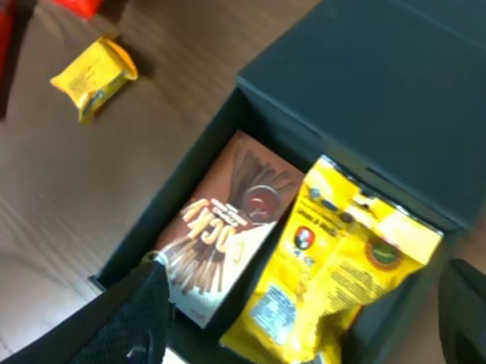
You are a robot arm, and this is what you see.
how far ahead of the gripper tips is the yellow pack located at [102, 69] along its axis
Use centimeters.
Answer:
32.9 cm
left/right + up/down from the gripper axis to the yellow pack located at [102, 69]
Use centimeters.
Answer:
18.8 cm to the left and 4.6 cm down
